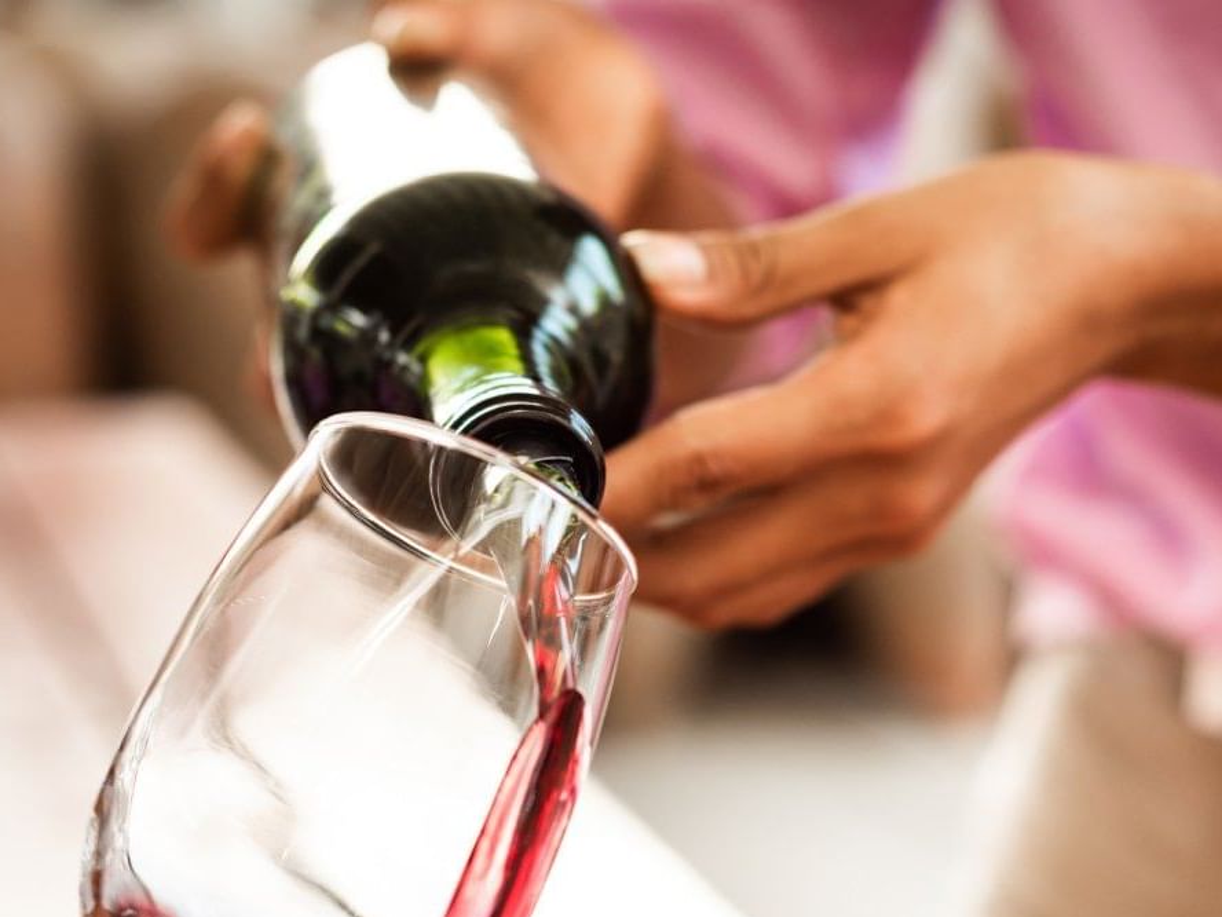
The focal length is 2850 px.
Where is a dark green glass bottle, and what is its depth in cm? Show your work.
Pixel: (447, 276)
Opposite edges: (286, 105), (610, 445)
Size in pixels = √((610 − 286)² + (445 − 105)²) = 470 px
Real size ≈ 9.1 cm
Distance = focal length × real size / size in pixels = 2850 × 9.1 / 470 = 55.2 cm
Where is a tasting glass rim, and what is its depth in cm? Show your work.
Pixel: (478, 453)
Opposite edges: (319, 423), (636, 559)
Size in pixels = √((636 − 319)² + (559 − 423)²) = 345 px
Real size ≈ 5.1 cm
Distance = focal length × real size / size in pixels = 2850 × 5.1 / 345 = 42.1 cm
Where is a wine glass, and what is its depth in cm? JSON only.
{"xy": [347, 784], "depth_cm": 43.0}
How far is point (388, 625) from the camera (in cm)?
43.2
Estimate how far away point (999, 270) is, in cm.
55.1
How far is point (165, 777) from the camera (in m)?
0.434
